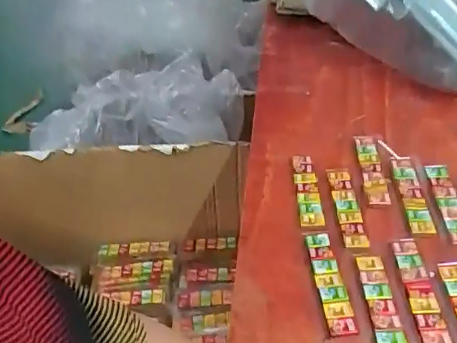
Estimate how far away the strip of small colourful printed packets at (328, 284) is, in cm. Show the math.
Edges: (315, 232), (345, 335)
Real size: about 10.3 cm
Size in the image = sqrt((345 - 315)^2 + (335 - 232)^2) = 107 px
Focal length: about 510 px
Depth = focal length * real size / size in the image = 510 * 10.3 / 107 = 49.1 cm
